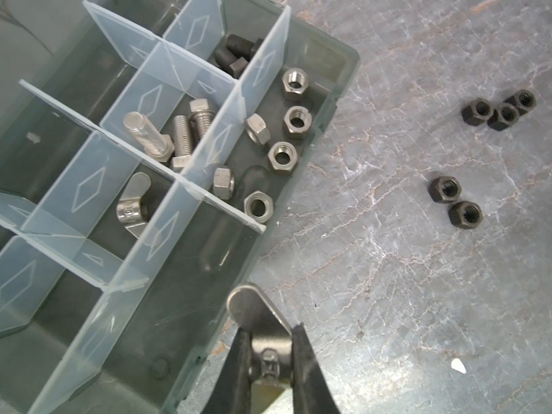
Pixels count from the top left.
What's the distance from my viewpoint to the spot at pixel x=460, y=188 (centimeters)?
21
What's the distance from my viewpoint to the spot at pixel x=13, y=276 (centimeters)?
14
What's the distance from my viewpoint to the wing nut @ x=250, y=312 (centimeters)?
10
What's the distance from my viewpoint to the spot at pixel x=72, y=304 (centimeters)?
18
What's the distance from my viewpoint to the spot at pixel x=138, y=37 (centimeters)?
17
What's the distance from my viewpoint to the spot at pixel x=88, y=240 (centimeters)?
18
